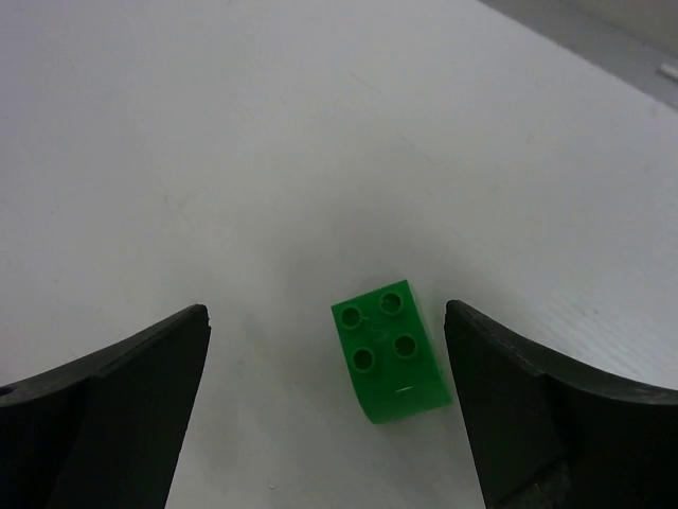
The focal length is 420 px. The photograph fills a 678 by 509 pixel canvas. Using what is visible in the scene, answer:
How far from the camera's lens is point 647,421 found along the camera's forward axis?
0.165 feet

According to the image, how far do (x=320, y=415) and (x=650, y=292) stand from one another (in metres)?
0.131

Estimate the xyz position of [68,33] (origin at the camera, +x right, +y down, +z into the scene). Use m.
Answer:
(-0.191, -0.156, 0.289)

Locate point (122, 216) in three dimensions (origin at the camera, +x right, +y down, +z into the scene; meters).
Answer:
(-0.122, -0.023, 0.232)

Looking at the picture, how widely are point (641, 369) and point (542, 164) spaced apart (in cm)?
8.3

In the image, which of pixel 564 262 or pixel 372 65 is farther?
pixel 372 65

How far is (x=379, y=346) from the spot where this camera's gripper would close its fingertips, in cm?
2.3

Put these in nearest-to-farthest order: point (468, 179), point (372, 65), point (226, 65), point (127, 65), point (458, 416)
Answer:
point (458, 416) → point (468, 179) → point (372, 65) → point (226, 65) → point (127, 65)

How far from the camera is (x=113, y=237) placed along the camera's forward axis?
0.231 metres

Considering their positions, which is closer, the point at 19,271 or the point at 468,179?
the point at 468,179

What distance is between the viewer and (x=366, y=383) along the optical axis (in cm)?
14.8

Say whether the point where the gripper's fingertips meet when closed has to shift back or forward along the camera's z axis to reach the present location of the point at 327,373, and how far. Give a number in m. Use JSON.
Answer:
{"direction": "forward", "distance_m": 0.026}

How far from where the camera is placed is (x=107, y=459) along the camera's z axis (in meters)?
0.084

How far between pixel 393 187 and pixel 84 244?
7.04 inches

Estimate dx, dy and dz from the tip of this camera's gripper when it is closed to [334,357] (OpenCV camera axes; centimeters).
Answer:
(0.2, 2.3, 2.6)

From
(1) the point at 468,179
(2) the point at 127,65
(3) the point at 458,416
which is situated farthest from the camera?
(2) the point at 127,65

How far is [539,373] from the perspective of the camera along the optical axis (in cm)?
8.2

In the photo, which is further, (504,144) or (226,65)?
(226,65)

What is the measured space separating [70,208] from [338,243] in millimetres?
173

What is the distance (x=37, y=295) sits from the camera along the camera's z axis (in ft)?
0.784

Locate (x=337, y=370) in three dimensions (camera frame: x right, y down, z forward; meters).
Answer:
(-0.002, 0.047, 0.174)

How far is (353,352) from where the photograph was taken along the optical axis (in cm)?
15.0

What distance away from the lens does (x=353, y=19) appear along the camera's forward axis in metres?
0.215

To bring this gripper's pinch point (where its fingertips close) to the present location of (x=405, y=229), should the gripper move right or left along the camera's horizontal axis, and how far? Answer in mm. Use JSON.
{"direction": "right", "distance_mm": 32}

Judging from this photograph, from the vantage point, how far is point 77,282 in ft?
0.759

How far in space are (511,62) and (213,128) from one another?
0.151 m

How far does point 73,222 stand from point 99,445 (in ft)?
0.668
